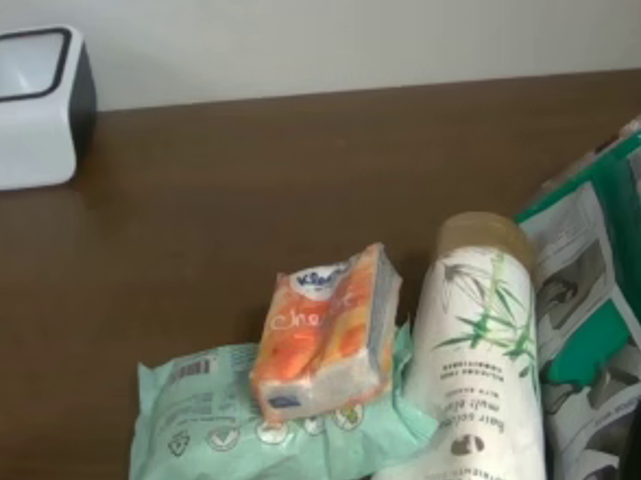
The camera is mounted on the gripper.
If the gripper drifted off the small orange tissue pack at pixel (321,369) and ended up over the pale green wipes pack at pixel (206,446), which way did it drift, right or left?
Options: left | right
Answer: left
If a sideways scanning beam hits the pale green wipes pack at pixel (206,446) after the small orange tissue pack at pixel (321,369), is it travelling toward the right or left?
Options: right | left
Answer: left
